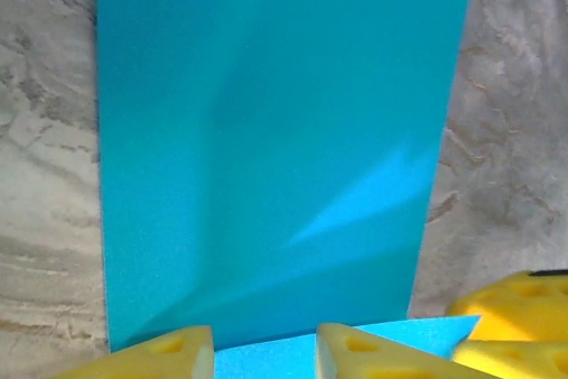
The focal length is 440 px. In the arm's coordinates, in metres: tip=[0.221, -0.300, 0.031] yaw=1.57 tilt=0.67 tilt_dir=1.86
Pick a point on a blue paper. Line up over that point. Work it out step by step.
Blue paper: pixel (278, 49)
Spot straight below the gripper: (219, 313)
Offset right in the picture ~ 0.016 m
Offset up in the picture ~ 0.061 m
Picture right, in the arm's axes = (cos(yaw), sin(yaw)) = (cos(1.57), sin(1.57)) = (0.001, 1.000)
Picture up, in the arm's axes = (-sin(yaw), cos(yaw)) = (-1.000, 0.001)
Move = offset right * picture right + offset up * picture up = 0.016 * (0.001, 1.000) + 0.061 * (-1.000, 0.001) = (-0.061, 0.016) m
New position = tip + move = (0.221, -0.300) + (-0.061, 0.016) = (0.160, -0.284) m
Distance to move = sqrt((-0.061)**2 + 0.016**2) = 0.063 m
Lined up before moving (within 0.02 m)? 0.063 >= 0.02, so no
